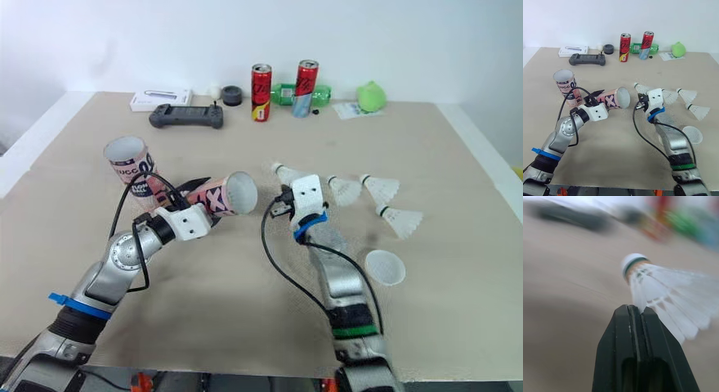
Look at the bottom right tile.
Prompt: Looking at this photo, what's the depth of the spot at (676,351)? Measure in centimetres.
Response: The depth is 6.1 centimetres.

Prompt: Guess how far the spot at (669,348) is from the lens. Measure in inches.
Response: It's 2.4 inches away.

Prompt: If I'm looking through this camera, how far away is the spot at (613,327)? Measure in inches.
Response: Somewhere near 2.8 inches.

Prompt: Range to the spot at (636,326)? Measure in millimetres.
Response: About 70 millimetres.

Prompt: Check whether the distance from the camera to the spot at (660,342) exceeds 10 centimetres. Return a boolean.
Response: False

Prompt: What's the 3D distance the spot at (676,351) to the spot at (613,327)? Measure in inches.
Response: It comes to 1.1 inches.

